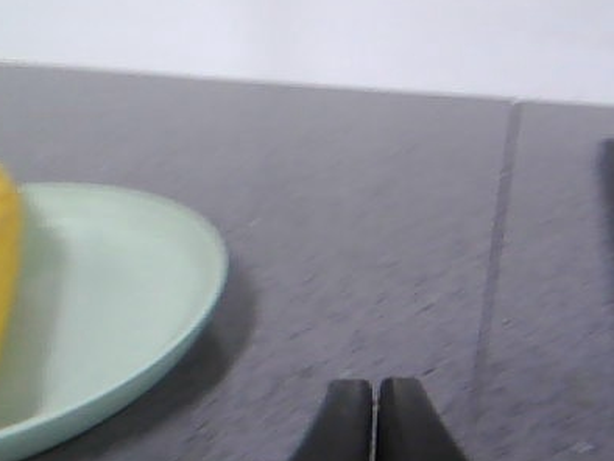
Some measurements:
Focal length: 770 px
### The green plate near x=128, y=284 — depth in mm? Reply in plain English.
Looking through the camera, the green plate near x=128, y=284 is about 331 millimeters away.

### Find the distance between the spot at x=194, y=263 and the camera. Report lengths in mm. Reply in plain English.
The depth of the spot at x=194, y=263 is 329 millimeters.

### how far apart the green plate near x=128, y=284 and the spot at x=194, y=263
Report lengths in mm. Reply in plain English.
The vector from the green plate near x=128, y=284 to the spot at x=194, y=263 has a length of 28 millimeters.

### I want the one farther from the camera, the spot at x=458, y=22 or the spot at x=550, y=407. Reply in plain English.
Comparing the spot at x=458, y=22 with the spot at x=550, y=407, the object at greater depth is the spot at x=458, y=22.

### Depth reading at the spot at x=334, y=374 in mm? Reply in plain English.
From the lens, the spot at x=334, y=374 is about 279 millimeters away.

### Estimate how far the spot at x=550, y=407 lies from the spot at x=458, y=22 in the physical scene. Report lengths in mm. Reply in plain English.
The segment joining the spot at x=458, y=22 and the spot at x=550, y=407 has a length of 417 millimeters.

